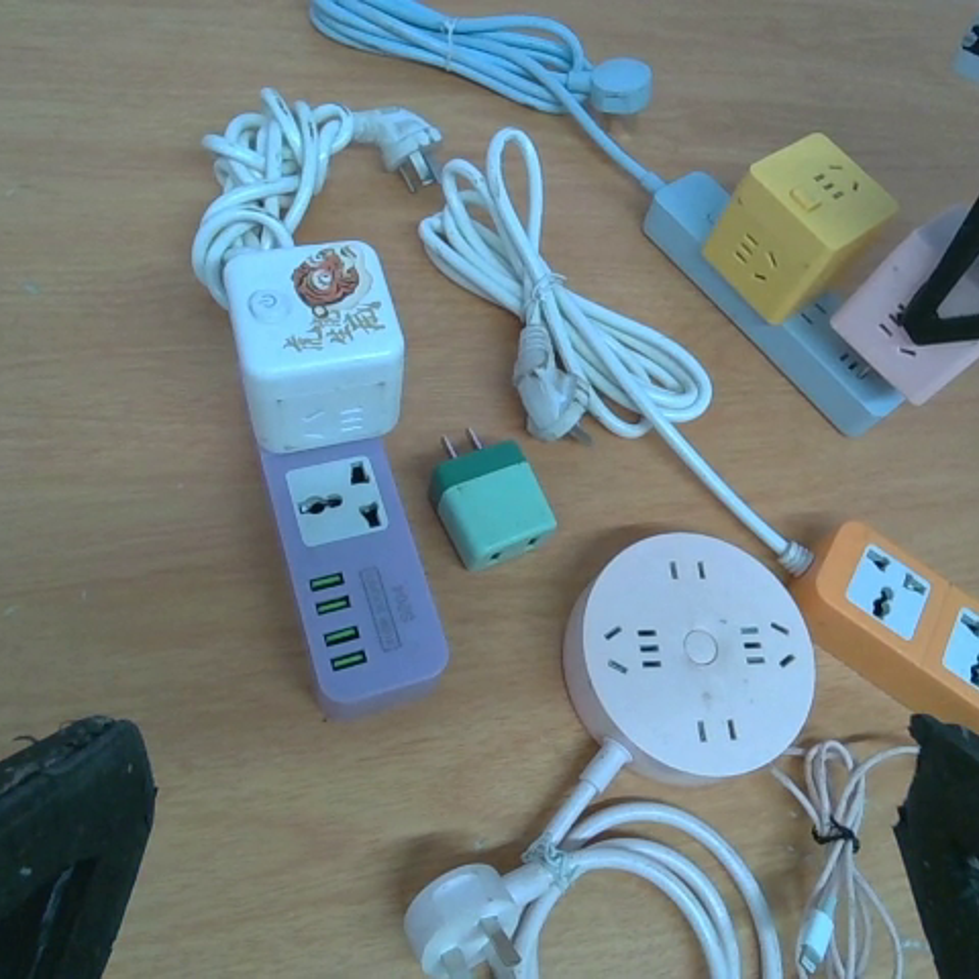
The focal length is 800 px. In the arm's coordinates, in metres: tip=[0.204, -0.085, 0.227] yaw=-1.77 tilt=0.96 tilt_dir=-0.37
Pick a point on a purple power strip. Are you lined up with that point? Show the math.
Purple power strip: at (355, 582)
Going straight down, the gripper lands at: (379, 857)
Error right in the picture ~ -0.020 m
Error up in the picture ~ 0.093 m
Picture right, in the arm's axes = (cos(yaw), sin(yaw)) = (cos(-1.77), sin(-1.77)) = (-0.198, -0.980)
Picture up, in the arm's axes = (-sin(yaw), cos(yaw)) = (0.980, -0.198)
Move = error right * picture right + error up * picture up = -0.020 * (-0.198, -0.980) + 0.093 * (0.980, -0.198) = (0.095, 0.001) m
Goal = tip + move = (0.204, -0.085) + (0.095, 0.001) = (0.299, -0.084) m
Length of the move = sqrt(0.095**2 + 0.001**2) = 0.095 m
Lined up (within 0.02 m)? 0.095 >= 0.02, so no
